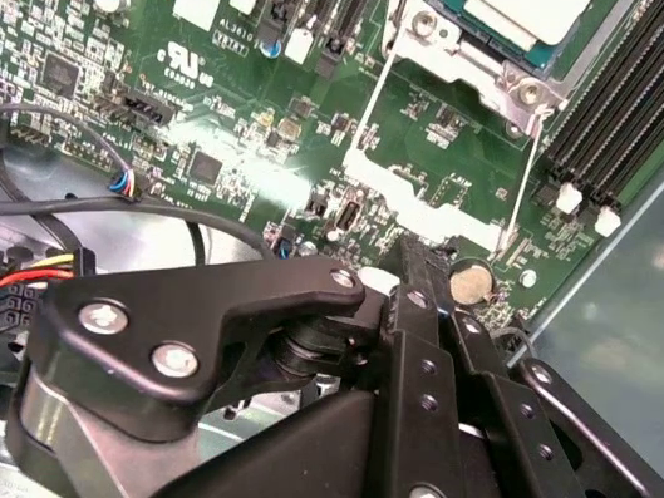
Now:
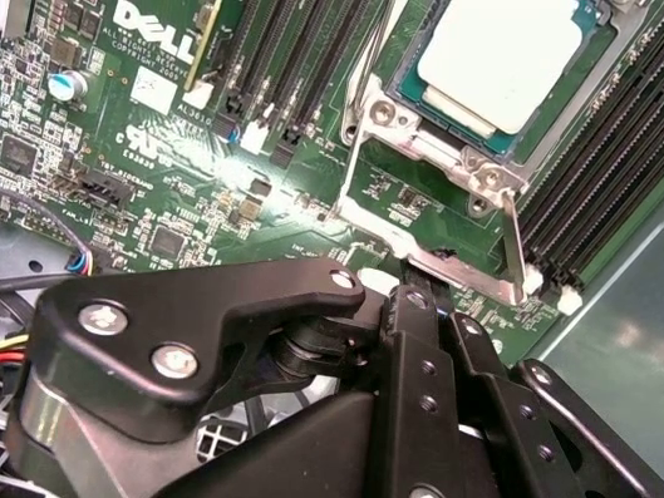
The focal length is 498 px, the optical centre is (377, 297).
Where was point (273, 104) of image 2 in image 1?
[315, 16]
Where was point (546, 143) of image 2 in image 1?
[585, 57]
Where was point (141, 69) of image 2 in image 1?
out of view
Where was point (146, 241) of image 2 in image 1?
[184, 166]
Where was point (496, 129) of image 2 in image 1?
[537, 40]
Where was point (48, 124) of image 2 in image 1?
[90, 41]
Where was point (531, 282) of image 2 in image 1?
[570, 201]
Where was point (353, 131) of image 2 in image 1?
[391, 47]
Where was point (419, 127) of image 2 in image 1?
[461, 39]
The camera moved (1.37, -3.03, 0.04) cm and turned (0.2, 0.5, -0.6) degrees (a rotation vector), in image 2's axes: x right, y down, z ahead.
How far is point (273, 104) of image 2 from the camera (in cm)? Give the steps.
Same point in image 1: (315, 16)
Lens distortion: small
Without the rotation = (315, 16) rotated by (-0.2, -0.5, 0.6) degrees = (314, 17)
Shift in y = 17 − 104 = -87 px
Pixels from centre = 17 − 297 = -280 px
Depth = (focal length × move down − pixels from centre × move ahead) ÷ shift = (498 × (-3.03) − (-280) × 0.04) ÷ (-87) = (-1508.94 − (-11.2)) ÷ (-87) = -1497.74 ÷ (-87) = 17.2 cm
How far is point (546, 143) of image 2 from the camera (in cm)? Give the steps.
Same point in image 1: (585, 57)
Lens distortion: small
Without the rotation = (585, 57) rotated by (-0.2, -0.5, 0.6) degrees = (582, 62)
Shift in y = 62 − 143 = -81 px
Pixels from centre = 62 − 297 = -235 px
Depth = (focal length × move down − pixels from centre × move ahead) ÷ shift = (498 × (-3.03) − (-235) × 0.04) ÷ (-81) = (-1508.94 − (-9.4)) ÷ (-81) = -1499.54 ÷ (-81) = 18.5 cm
